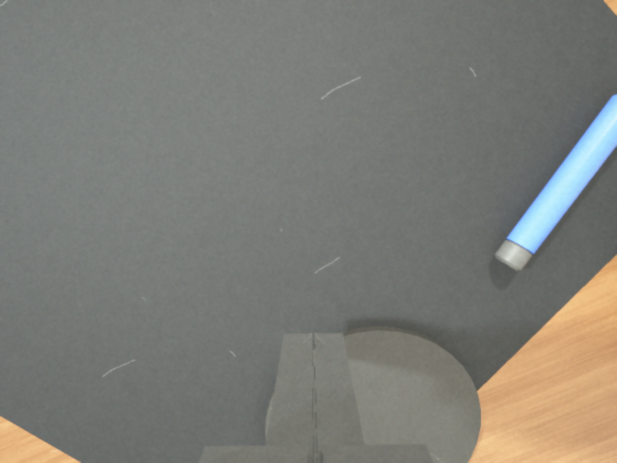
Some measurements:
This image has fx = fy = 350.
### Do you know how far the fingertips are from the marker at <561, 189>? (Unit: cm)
Approximately 11.5 cm

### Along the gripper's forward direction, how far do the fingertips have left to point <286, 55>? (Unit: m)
Approximately 0.020 m

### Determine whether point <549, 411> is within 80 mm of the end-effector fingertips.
No

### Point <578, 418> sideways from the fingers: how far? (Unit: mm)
Right: 131 mm

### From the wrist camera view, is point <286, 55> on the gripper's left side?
Yes

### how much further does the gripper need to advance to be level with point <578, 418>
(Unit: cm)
Approximately 3.4 cm

